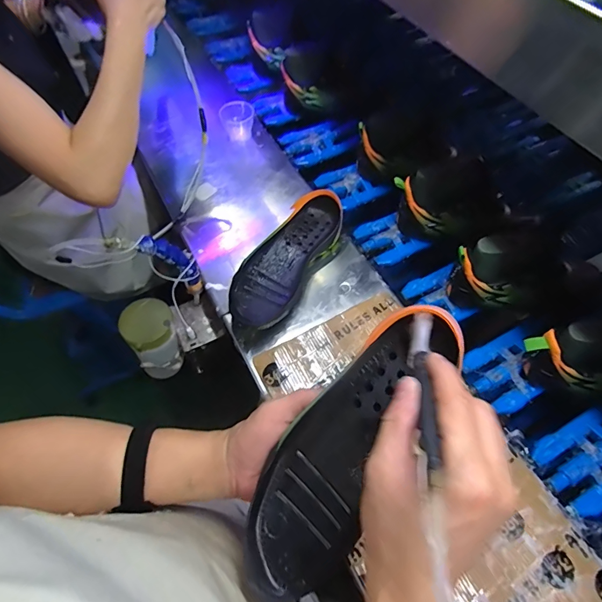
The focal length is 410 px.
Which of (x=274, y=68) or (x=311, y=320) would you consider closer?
(x=311, y=320)

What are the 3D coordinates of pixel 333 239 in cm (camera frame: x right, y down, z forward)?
(5.1, -9.6, 64.1)

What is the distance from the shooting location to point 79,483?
1.212ft

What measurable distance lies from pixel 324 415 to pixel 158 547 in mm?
158

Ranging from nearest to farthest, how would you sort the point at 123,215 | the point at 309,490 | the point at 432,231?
1. the point at 309,490
2. the point at 432,231
3. the point at 123,215

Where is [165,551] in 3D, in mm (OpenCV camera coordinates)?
(-97, 179, 298)

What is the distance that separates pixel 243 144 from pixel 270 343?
43.2 centimetres

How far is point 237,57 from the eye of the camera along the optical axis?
1.029 metres

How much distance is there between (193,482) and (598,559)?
0.431 meters

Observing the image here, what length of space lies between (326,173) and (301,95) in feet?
0.592

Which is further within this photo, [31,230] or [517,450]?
[31,230]

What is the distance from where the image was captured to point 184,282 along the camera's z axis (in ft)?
1.986

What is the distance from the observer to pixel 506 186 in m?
0.786

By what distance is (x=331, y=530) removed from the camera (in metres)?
0.331

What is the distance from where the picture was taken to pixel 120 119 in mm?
553

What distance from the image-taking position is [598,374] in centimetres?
52.0

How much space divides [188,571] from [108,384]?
41.15 inches

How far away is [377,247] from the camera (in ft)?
2.305

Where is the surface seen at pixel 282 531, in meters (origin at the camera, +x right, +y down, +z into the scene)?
(-0.015, 0.190, 0.341)

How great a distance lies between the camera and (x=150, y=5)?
55.8 centimetres

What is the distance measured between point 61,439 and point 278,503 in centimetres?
21.1

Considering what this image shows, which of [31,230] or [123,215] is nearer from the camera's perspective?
[31,230]

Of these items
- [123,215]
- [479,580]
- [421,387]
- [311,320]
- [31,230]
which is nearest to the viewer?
[421,387]
